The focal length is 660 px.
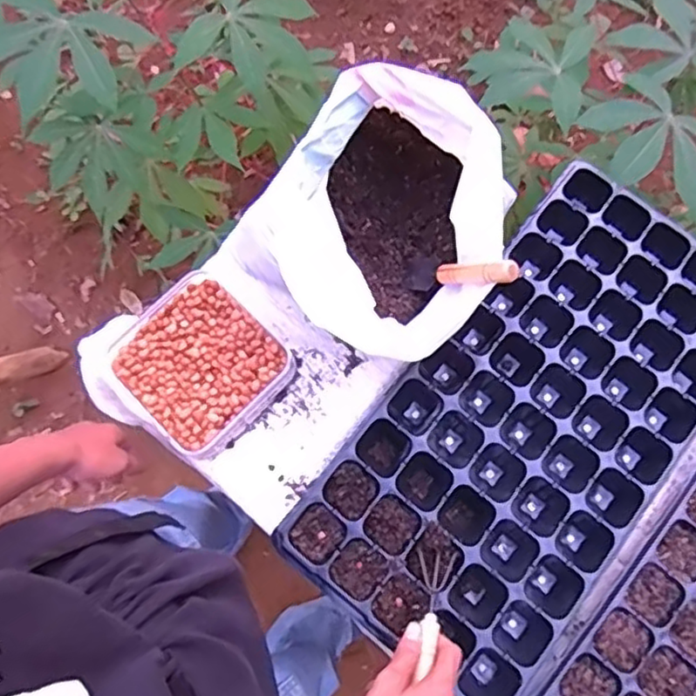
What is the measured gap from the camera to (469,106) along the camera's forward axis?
0.579m

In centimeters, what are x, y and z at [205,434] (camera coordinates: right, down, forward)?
(-14.4, 8.7, 69.1)

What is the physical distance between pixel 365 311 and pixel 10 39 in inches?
23.24

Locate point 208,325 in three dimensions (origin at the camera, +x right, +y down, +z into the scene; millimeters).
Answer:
(-148, -25, 720)

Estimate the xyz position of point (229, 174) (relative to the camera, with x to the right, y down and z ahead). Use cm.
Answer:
(-21.3, -31.6, 120.3)

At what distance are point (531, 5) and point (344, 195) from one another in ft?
3.008

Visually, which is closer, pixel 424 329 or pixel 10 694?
pixel 10 694

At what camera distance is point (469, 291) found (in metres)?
0.595

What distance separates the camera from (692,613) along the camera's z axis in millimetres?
627

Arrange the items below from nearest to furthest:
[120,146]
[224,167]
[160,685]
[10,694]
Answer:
[10,694] < [160,685] < [120,146] < [224,167]

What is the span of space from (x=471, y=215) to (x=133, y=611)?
424 millimetres

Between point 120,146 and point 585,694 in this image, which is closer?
point 585,694

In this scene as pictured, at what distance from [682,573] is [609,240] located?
0.348m

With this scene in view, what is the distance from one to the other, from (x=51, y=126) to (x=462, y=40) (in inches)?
38.34

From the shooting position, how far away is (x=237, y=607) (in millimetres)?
570

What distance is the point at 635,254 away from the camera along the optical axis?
0.702m

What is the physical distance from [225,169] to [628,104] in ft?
2.276

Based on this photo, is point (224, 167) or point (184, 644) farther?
point (224, 167)

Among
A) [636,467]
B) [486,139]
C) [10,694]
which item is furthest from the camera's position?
[636,467]

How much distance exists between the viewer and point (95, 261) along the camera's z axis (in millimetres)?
1484

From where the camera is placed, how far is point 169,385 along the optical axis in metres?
0.702

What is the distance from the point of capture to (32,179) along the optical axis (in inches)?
58.93

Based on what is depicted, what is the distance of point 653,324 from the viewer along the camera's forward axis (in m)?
0.685
